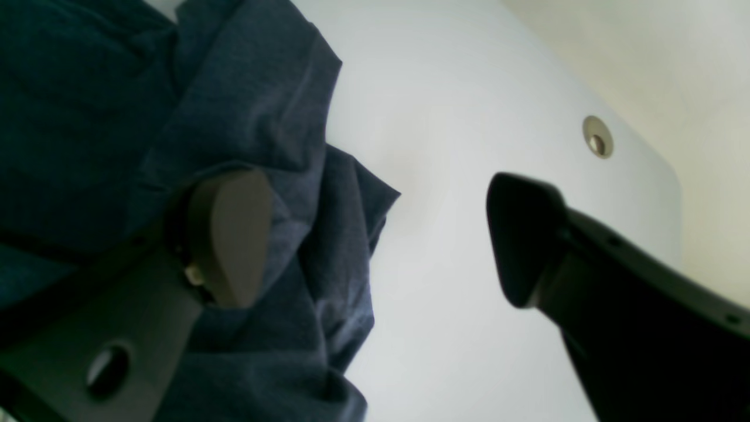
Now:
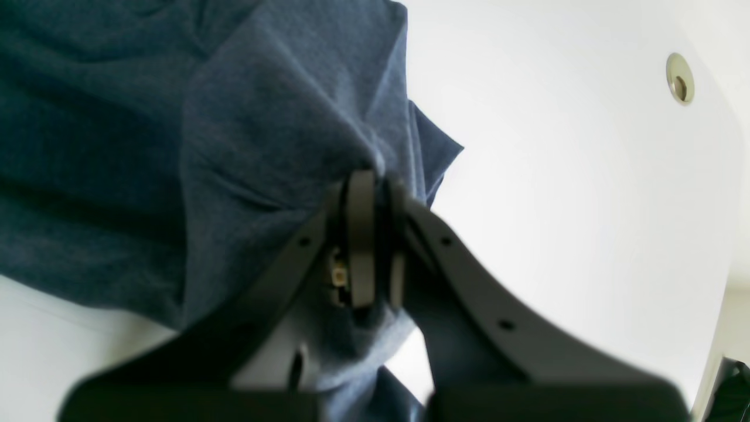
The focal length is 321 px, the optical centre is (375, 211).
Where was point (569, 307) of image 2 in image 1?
[517, 334]
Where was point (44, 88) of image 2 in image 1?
[45, 161]
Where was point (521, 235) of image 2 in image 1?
[466, 270]
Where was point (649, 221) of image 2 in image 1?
hidden
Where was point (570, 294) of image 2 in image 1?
[516, 322]
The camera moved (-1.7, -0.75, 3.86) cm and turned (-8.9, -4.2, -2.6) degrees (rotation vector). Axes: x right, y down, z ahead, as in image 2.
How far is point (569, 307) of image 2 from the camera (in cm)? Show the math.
Same point in image 1: (517, 334)
Lens distortion: small
With the camera's turn undone = (517, 334) rotated by (8.9, 4.2, 2.6) degrees = (534, 289)
Disparity in x = 534 − 569 = -35 px
Pixels from centre = 534 − 375 = 159 px
Depth = (focal length × move right − pixels from centre × move ahead) / disparity = (321 × (-1.7) − 159 × 3.86) / (-35) = (-545.7 − 613.74) / (-35) = -1159.44 / (-35) = 33.1 cm
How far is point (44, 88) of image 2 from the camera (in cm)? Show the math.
Same point in image 1: (45, 161)
Lens distortion: small
With the camera's turn undone = (45, 161) rotated by (8.9, 4.2, 2.6) degrees = (82, 99)
Disparity in x = 82 − 44 = 38 px
Pixels from centre = 82 − 375 = -293 px
Depth = (focal length × move right − pixels from centre × move ahead) / disparity = (321 × (-1.7) − (-293) × 3.86) / 38 = (-545.7 − (-1130.98)) / 38 = 585.28 / 38 = 15.4 cm
